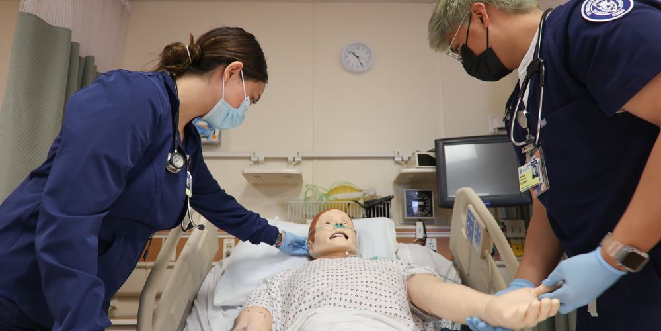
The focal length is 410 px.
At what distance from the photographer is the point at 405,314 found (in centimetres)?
150

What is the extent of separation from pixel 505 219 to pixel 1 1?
174 inches

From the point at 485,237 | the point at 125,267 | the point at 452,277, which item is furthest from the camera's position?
the point at 452,277

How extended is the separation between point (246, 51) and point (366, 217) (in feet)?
6.25

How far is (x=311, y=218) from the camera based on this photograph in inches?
120

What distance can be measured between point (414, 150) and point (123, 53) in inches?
102

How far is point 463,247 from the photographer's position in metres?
2.04

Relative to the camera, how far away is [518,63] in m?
1.25

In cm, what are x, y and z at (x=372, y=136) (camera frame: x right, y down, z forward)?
(35, -24, 335)

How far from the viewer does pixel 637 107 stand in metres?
0.82

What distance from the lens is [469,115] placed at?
133 inches

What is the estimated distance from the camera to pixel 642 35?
0.78m

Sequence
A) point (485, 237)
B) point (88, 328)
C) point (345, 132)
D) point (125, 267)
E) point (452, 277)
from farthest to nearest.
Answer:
1. point (345, 132)
2. point (452, 277)
3. point (485, 237)
4. point (125, 267)
5. point (88, 328)

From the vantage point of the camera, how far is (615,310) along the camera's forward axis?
38.8 inches

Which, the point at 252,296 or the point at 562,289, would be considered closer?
the point at 562,289

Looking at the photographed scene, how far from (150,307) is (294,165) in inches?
76.2

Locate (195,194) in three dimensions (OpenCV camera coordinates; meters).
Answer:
(-0.59, 0.13, 1.78)

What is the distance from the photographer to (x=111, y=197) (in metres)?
0.96

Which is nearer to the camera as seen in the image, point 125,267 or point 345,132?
point 125,267

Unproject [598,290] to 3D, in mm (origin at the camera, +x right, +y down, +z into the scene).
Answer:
(596, 278, 904)

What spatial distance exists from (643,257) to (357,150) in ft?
8.37

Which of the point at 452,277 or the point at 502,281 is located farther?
the point at 452,277

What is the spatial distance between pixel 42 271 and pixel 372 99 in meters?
2.84
